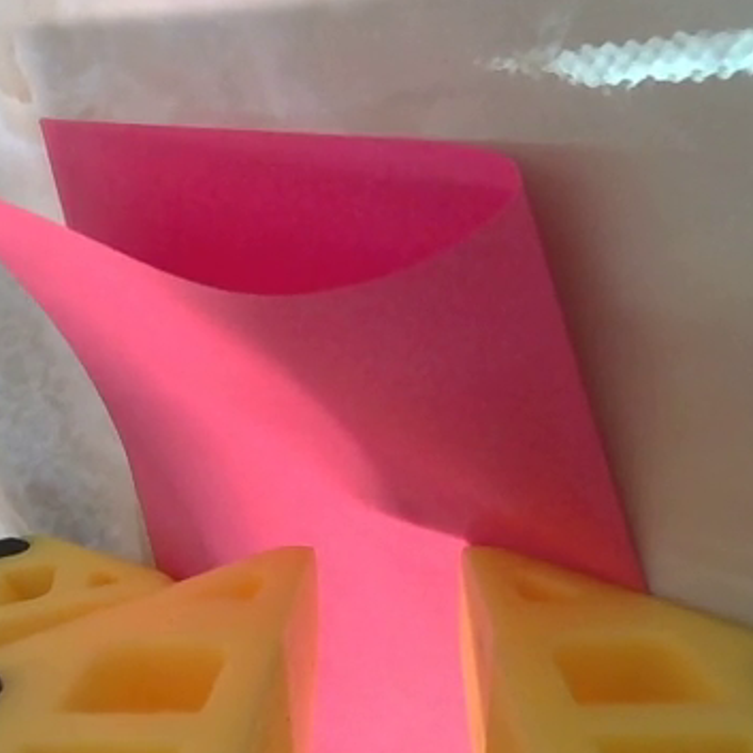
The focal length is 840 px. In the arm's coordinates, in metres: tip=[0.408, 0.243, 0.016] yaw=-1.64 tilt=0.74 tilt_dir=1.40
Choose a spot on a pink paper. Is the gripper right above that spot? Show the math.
Pink paper: pixel (312, 323)
Where the gripper would land: (410, 571)
Gap right in the image ~ -0.009 m
Gap up in the image ~ 0.030 m
Image right, in the arm's axes = (cos(yaw), sin(yaw)) = (cos(-1.64), sin(-1.64)) = (-0.069, -0.998)
Image up, in the arm's axes = (-sin(yaw), cos(yaw)) = (0.998, -0.069)
Move = gap right * image right + gap up * image up = -0.009 * (-0.069, -0.998) + 0.030 * (0.998, -0.069) = (0.031, 0.007) m
New position = tip + move = (0.408, 0.243) + (0.031, 0.007) = (0.439, 0.250) m
Length of the move = sqrt(0.031**2 + 0.007**2) = 0.032 m
Lined up (within 0.02 m)? 0.032 >= 0.02, so no
